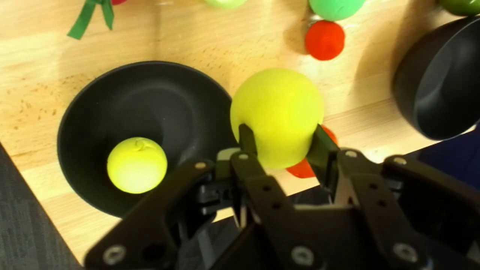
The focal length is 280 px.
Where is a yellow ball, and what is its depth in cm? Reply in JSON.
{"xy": [277, 108], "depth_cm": 15.0}
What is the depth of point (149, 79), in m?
0.275
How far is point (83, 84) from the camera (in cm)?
26.7
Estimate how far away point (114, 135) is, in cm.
28.9
